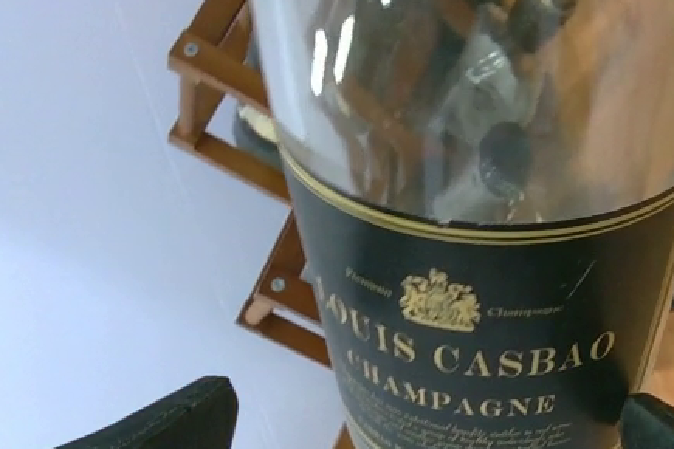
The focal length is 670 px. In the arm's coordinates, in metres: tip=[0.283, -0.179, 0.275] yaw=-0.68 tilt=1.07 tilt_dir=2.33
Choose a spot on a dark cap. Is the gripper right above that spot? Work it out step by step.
Dark cap: pixel (507, 146)
Spot straight below the gripper: (426, 398)
Error right in the image ≈ 0.012 m
Error up in the image ≈ 0.066 m
Image right, in the arm's axes = (cos(yaw), sin(yaw)) = (cos(-0.68), sin(-0.68)) = (0.778, -0.629)
Image up, in the arm's axes = (-sin(yaw), cos(yaw)) = (0.629, 0.778)
Move = error right * image right + error up * image up = 0.012 * (0.778, -0.629) + 0.066 * (0.629, 0.778) = (0.051, 0.044) m
New position = tip + move = (0.283, -0.179) + (0.051, 0.044) = (0.334, -0.135) m
Length of the move = sqrt(0.051^2 + 0.044^2) = 0.067 m
Lined up (within 0.02 m)? 0.067 >= 0.02, so no
